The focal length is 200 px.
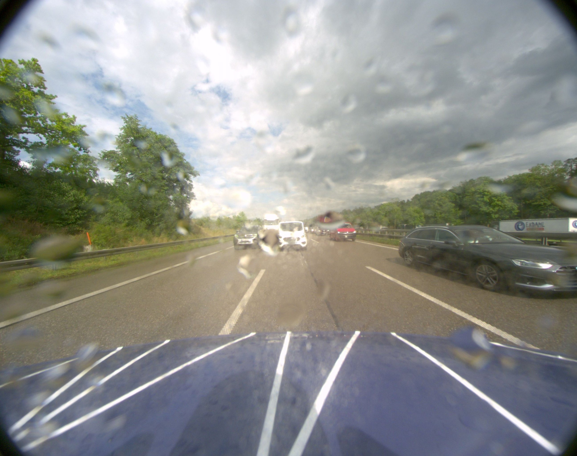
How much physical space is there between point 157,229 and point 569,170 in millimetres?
94988

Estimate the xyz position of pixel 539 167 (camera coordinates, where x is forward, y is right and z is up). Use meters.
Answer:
(56.38, 69.62, 17.37)

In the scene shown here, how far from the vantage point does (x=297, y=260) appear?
32.6ft

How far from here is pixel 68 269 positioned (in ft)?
26.8

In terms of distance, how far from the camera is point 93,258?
8.64 m

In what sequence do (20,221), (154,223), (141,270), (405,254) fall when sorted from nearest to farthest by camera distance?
(405,254), (141,270), (20,221), (154,223)

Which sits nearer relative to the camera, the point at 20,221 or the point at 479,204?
the point at 20,221

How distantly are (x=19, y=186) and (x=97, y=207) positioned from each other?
11.4 ft

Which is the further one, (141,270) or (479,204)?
(479,204)

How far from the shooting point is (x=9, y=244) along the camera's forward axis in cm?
843

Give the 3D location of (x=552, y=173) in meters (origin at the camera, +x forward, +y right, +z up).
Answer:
(54.02, 70.13, 15.24)

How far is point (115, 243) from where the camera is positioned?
43.6 ft

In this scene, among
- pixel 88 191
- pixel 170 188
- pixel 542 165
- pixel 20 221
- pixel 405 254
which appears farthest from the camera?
pixel 542 165

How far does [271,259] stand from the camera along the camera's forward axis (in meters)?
10.7

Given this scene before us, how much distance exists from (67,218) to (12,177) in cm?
374

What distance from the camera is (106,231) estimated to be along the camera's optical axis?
1330cm

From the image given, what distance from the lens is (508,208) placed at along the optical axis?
36219 millimetres

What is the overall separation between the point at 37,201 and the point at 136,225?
649 centimetres

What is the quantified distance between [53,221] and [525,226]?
239 feet

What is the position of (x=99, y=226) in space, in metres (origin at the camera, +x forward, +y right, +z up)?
(13.31, -12.49, 0.23)

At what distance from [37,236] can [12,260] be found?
3033 millimetres

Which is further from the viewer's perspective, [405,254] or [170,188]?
[170,188]

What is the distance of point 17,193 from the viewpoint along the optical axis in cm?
1056
